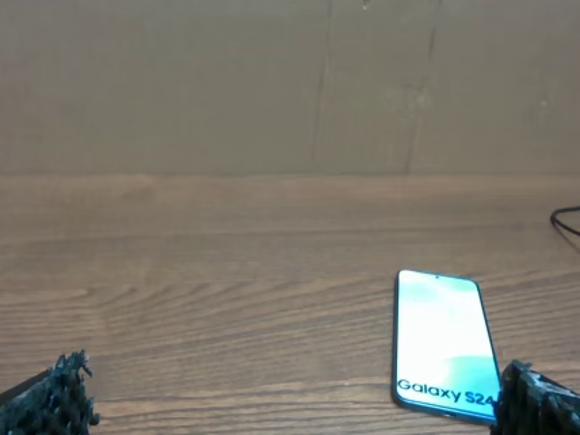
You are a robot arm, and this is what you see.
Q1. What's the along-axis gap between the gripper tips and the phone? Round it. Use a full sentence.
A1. The remaining forward travel before the fingers are even with the phone is 0.17 m.

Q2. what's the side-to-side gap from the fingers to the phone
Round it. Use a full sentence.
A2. The off-center distance of the phone from the gripper centerline is 0.11 m to the right.

